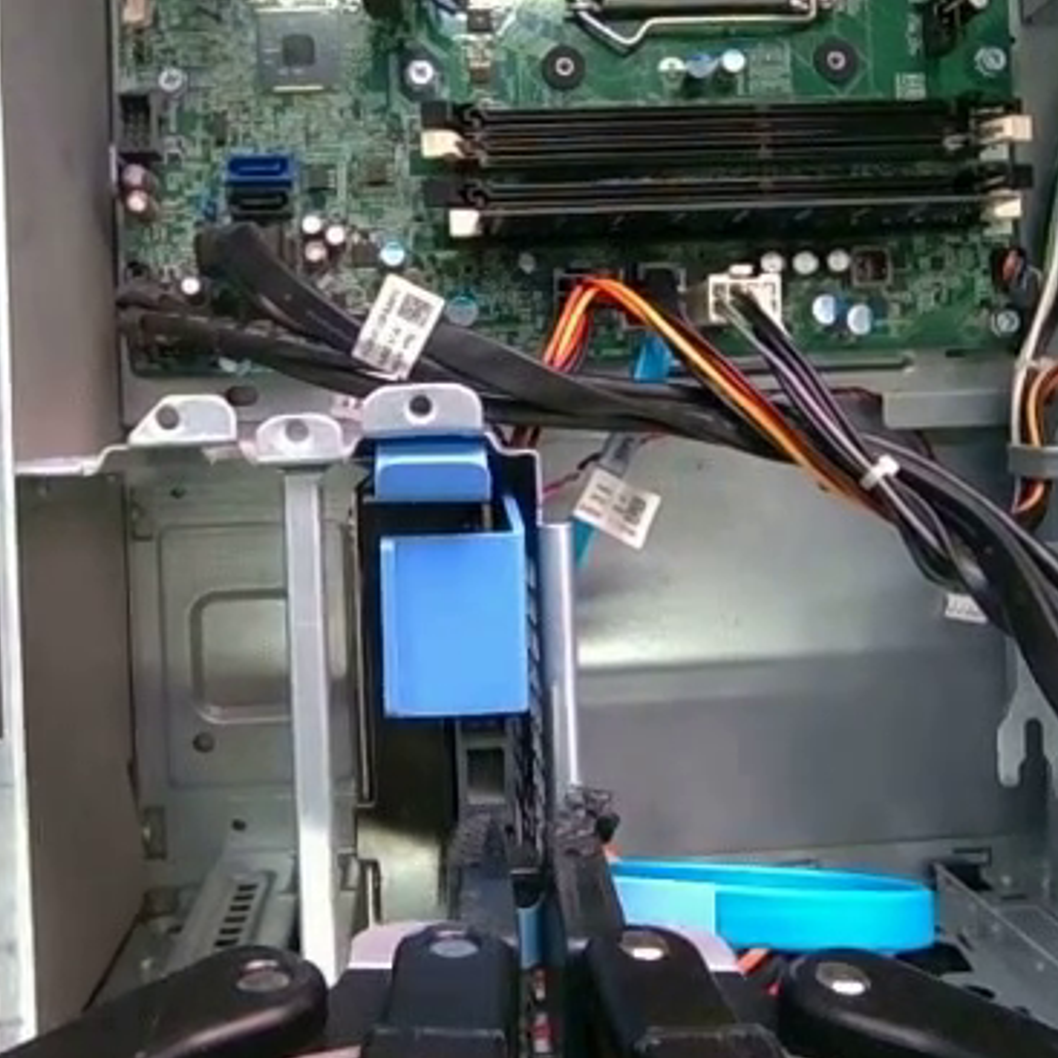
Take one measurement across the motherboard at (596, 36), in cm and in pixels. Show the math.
Actual span ~ 24.3 cm
Edge pixels: (119, 36), (1007, 36)
Apparent span = 1007 - 119 = 888 px
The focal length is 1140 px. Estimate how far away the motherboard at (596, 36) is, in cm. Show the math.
Distance = focal length * actual span / apparent span = 1140 * 24.3 / 888 = 31.2 cm
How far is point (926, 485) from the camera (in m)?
0.255
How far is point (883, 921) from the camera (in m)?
0.165
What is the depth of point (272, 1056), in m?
0.100
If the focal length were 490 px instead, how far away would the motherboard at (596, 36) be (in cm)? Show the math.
Distance = focal length * actual span / apparent span = 490 * 24.3 / 888 = 13.4 cm
